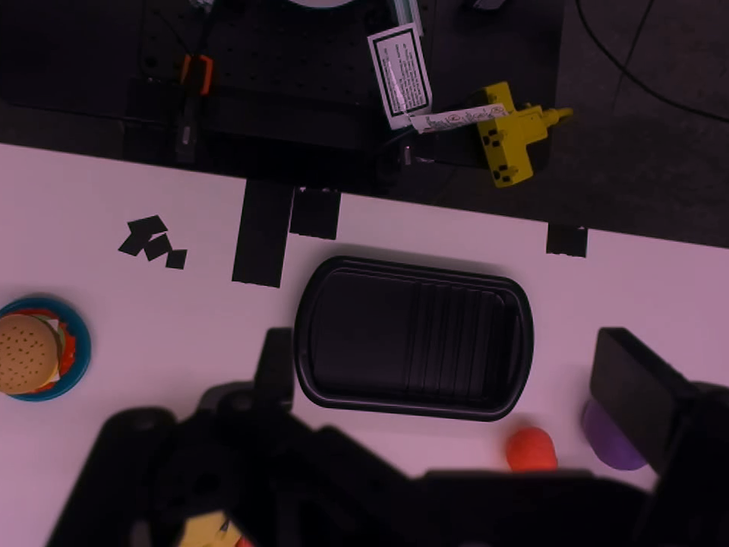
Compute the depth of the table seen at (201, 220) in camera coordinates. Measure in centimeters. 56.3cm
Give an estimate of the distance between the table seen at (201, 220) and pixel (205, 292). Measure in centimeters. 7.3cm
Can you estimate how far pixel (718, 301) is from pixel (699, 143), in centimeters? 109.3cm
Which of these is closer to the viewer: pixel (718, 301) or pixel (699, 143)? pixel (718, 301)
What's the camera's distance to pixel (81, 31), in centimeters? 53.3cm
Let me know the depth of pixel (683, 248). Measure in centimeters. 67.7cm
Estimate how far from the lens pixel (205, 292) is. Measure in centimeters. 56.4cm
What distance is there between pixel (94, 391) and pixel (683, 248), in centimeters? 67.3cm
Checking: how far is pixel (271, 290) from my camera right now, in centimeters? 57.8cm
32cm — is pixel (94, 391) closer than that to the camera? no
